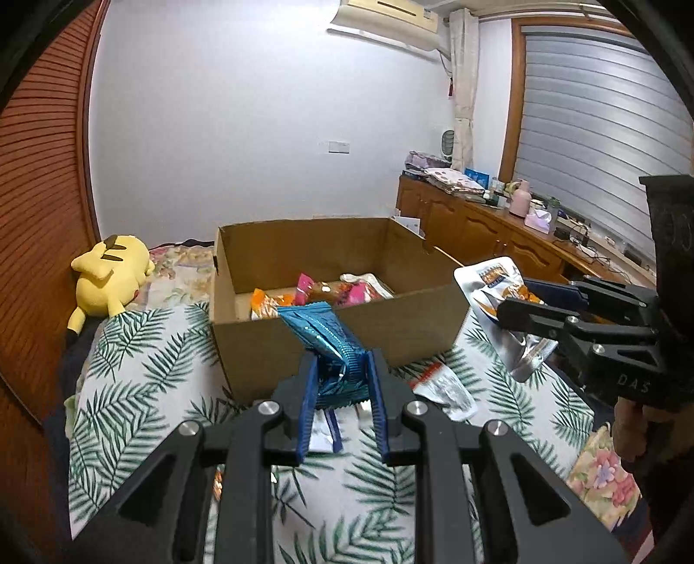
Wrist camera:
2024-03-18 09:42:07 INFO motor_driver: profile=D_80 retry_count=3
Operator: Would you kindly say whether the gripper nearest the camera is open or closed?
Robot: It is closed around an item, with its jaws holding it from both sides.
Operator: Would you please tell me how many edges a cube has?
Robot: Twelve edges
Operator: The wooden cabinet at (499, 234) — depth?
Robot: approx. 1284 mm
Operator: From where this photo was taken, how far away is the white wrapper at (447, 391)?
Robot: approx. 272 mm
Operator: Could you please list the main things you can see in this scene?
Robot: I can see a cardboard box, several snack packets, two grippers, a plush toy, a leaf-patterned cloth, wooden cabinets, a window blind and an air conditioner.
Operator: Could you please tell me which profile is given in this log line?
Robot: D_80
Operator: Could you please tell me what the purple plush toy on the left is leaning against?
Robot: The plush toy on the left is actually yellow, not purple, and it sits beside the brown slatted wooden door.
